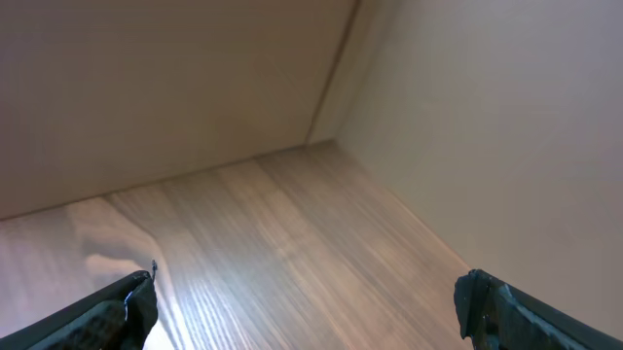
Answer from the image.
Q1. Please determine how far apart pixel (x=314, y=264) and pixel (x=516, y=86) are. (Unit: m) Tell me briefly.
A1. Around 0.484 meters.

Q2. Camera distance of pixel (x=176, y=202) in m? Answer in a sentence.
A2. I'd estimate 0.590 meters.

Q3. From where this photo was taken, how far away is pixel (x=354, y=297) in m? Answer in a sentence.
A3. It's about 0.565 meters away.

